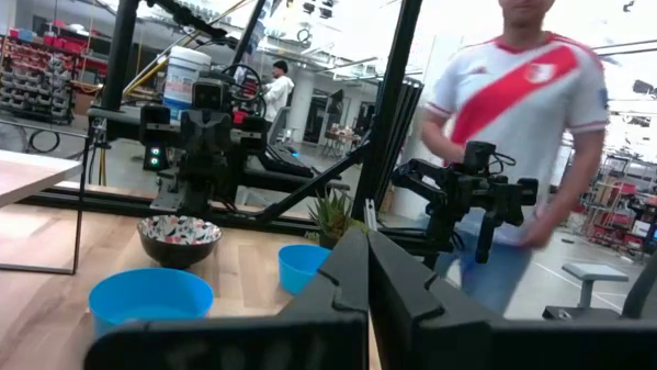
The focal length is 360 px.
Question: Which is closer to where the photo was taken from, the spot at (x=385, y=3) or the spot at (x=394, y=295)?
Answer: The spot at (x=394, y=295).

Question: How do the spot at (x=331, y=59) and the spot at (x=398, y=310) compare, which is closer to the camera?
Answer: The spot at (x=398, y=310).

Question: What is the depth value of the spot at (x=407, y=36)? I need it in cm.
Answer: 71 cm.

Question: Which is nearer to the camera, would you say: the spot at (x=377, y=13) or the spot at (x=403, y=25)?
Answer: The spot at (x=403, y=25).

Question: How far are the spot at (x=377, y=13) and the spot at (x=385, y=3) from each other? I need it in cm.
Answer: 14 cm.

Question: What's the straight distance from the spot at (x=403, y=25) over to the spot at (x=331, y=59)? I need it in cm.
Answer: 393 cm.

